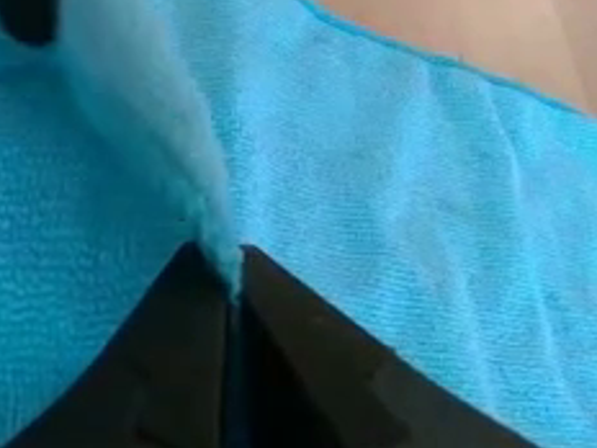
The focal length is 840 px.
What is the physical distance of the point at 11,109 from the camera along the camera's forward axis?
14.3 cm

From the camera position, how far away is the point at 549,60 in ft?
1.205

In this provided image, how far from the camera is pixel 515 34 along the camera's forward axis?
0.361 metres

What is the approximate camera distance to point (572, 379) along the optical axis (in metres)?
0.285

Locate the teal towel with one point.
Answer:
(186, 212)

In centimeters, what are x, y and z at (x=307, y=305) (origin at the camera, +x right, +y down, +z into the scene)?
(0.1, 0.8, 8.7)

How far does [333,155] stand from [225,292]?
0.172m

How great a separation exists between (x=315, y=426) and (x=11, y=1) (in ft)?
0.321

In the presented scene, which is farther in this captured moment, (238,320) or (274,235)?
(274,235)

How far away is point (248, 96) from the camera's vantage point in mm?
243

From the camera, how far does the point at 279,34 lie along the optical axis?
26.4 centimetres

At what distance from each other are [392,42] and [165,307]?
234 millimetres

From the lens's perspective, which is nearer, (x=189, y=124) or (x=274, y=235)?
(x=189, y=124)

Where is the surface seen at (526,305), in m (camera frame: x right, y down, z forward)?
(0.070, 0.025, 0.285)

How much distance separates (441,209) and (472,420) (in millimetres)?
216

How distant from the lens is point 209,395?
0.067 metres

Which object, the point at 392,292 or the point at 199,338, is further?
the point at 392,292

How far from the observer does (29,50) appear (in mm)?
143
